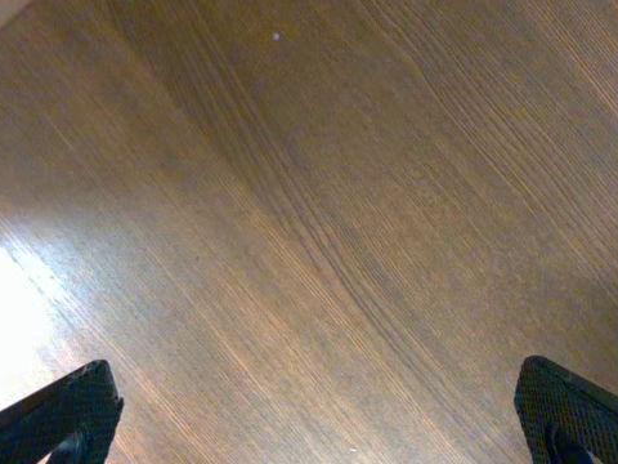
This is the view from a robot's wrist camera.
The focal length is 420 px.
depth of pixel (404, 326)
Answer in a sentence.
The range from the camera to pixel (404, 326) is 34.8cm.
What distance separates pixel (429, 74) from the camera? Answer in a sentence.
The camera sees pixel (429, 74) at a depth of 35.2cm.
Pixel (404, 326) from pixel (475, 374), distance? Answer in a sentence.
Pixel (404, 326) and pixel (475, 374) sit about 7.1cm from each other.
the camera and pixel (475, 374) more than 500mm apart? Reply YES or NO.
NO
